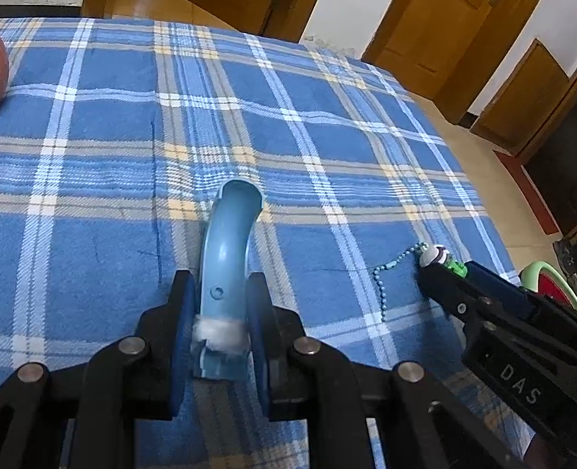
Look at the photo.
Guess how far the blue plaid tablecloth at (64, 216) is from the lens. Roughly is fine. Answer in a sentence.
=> It's about 12 centimetres away.
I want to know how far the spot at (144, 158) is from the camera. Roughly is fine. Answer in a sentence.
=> I'd say 16 centimetres.
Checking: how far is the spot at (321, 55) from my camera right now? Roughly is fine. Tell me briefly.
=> Estimated at 31 centimetres.
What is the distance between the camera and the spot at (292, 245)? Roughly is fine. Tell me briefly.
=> Roughly 17 centimetres from the viewpoint.
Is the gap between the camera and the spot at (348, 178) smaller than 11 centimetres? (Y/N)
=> N
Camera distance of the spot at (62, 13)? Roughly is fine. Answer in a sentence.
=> It's about 95 centimetres away.
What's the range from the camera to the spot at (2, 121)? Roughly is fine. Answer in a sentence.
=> It's 13 centimetres away.
